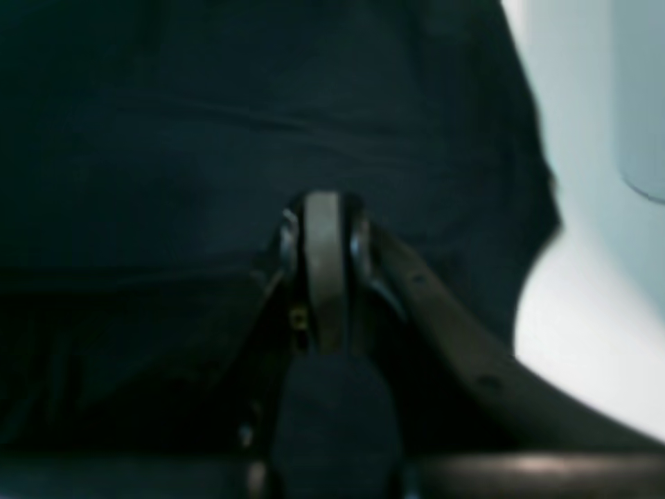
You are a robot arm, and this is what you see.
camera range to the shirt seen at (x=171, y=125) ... 21.5 centimeters
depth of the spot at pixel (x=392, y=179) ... 22.4 centimeters
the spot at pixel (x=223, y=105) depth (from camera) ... 22.1 centimeters
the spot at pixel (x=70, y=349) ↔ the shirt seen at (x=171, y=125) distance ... 12.7 centimeters
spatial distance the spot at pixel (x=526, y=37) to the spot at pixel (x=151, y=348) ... 30.3 centimeters
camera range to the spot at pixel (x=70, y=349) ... 18.6 centimeters
